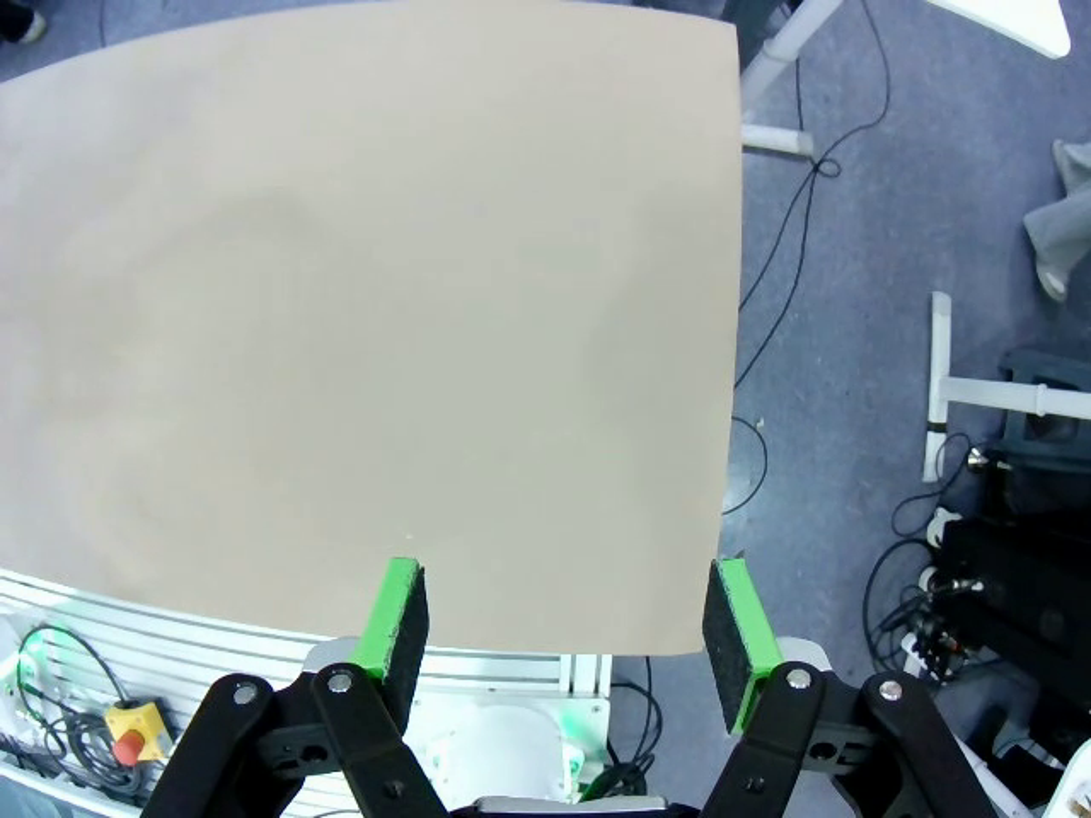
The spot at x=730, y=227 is 0 millimeters above the table.
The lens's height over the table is 513 millimeters.
